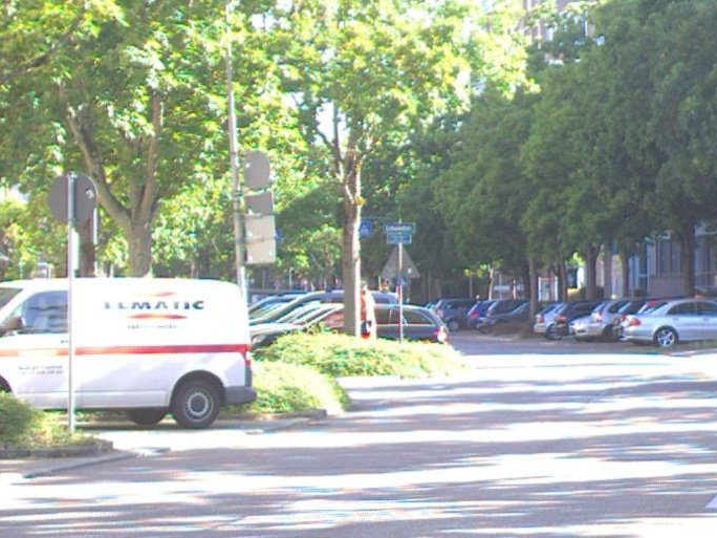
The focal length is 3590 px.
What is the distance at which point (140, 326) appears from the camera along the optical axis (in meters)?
47.0

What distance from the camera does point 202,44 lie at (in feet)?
166

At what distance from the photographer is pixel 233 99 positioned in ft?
174

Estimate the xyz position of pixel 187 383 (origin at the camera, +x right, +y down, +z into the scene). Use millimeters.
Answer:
(-2248, 1488, 47269)

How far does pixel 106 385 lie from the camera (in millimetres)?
46724

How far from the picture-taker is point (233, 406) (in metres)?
47.6

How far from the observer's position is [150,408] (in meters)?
47.0

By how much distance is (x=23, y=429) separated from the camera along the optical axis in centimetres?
3843

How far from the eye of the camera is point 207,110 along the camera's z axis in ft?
183

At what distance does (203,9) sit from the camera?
164 feet
